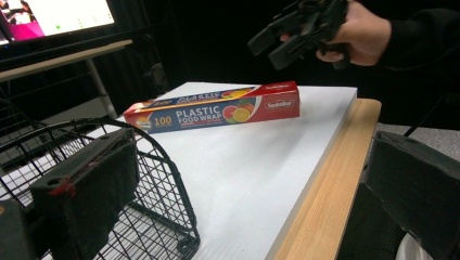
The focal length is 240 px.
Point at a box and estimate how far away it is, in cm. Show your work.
Pixel: (217, 108)
Endpoints: (209, 92), (214, 126)
Apparent size = √((214 − 209)² + (126 − 92)²) = 34 px
Actual size ≈ 6.9 cm
Depth = focal length × actual size ÷ apparent size = 240 × 6.9 ÷ 34 = 48.7 cm
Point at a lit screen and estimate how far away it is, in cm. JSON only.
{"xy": [60, 13], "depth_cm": 150.2}
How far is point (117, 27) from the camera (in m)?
1.682
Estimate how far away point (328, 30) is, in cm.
26.6
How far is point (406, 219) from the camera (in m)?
0.075
